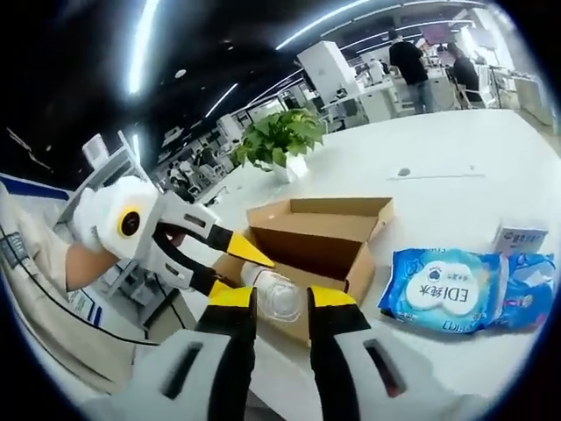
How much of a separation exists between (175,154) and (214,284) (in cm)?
627.5

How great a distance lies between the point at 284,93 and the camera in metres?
5.048

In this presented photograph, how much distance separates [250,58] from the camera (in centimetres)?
326.7

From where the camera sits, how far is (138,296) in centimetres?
169.7

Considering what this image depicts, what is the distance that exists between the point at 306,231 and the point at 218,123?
20.482ft

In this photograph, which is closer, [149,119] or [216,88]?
[149,119]

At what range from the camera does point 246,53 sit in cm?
298.1

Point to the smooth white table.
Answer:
[457, 159]

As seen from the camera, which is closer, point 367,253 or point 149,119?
point 367,253

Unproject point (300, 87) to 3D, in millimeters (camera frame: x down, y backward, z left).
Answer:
(-3697, -4832, -576)

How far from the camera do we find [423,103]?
1.683m

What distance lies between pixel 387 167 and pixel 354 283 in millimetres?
424

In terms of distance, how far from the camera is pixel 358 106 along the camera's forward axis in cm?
357.7

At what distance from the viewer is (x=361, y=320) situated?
0.062m

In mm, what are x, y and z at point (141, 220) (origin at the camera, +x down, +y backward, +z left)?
(11, -121, 117)

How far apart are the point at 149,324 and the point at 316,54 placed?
6.898 metres

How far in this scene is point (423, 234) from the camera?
10.31 inches

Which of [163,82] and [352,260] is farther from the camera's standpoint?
[163,82]
